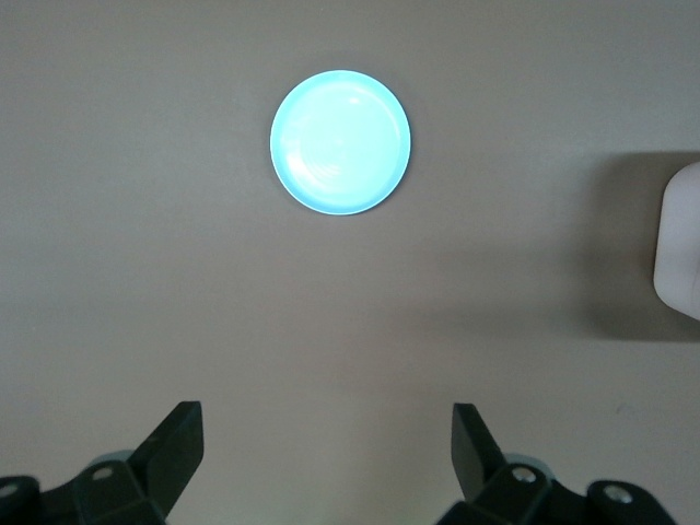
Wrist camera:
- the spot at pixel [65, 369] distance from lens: 0.646 metres.
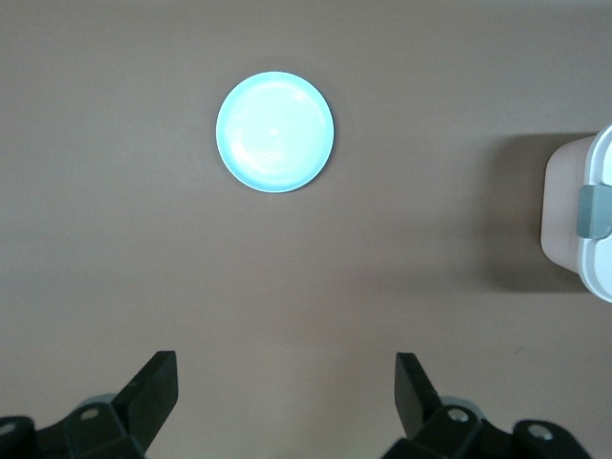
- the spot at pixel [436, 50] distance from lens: 0.570 metres.
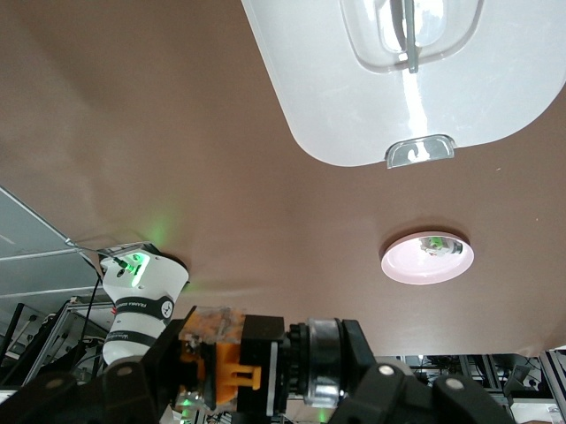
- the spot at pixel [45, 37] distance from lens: 0.437 metres.
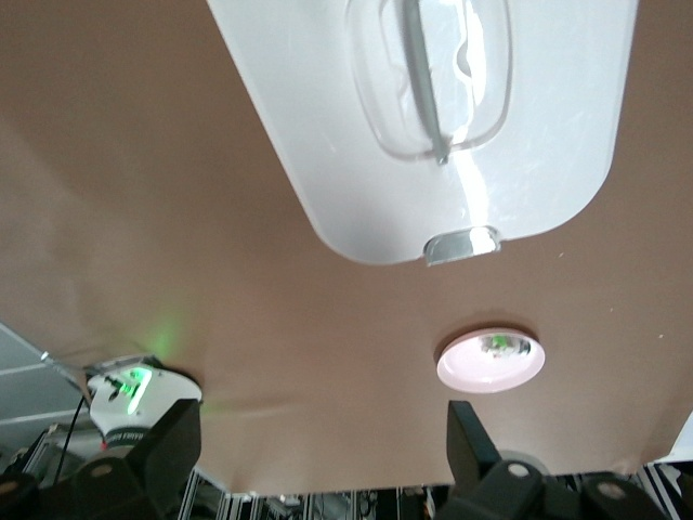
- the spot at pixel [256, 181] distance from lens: 0.498 metres.
